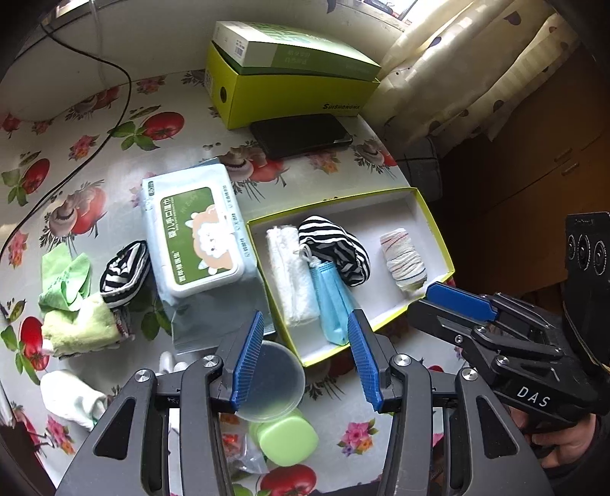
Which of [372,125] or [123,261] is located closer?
[123,261]

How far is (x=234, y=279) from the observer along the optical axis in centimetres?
17.6

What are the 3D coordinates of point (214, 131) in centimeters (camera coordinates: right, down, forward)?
(-12.9, -18.1, 28.9)

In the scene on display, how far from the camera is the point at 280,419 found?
6.26 inches

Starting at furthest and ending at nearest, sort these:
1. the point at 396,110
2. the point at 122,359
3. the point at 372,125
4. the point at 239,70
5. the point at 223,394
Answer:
the point at 372,125 → the point at 396,110 → the point at 239,70 → the point at 122,359 → the point at 223,394

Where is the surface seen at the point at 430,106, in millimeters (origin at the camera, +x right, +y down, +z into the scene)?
(279, -329, 384)

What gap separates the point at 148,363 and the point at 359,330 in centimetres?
21.1

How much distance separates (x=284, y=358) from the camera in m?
0.176

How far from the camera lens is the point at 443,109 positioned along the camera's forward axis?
38.0 cm

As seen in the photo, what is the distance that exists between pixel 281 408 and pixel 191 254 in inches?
5.59

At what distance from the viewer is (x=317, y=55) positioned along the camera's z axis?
22.8cm

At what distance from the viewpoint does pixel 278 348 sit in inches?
6.92

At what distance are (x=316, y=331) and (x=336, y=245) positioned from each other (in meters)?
0.095

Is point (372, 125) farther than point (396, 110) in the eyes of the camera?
Yes

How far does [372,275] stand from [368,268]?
55 millimetres

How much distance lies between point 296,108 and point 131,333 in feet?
1.239

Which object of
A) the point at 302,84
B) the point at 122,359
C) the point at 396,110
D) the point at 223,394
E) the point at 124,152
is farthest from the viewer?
the point at 396,110

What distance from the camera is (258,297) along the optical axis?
196 mm

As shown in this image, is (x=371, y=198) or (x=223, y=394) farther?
(x=371, y=198)

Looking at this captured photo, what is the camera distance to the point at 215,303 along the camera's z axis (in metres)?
0.176

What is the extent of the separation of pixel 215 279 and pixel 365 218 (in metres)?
0.227

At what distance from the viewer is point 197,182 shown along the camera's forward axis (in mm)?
192

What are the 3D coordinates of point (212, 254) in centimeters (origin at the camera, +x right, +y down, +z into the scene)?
(-7.0, -0.1, 17.3)
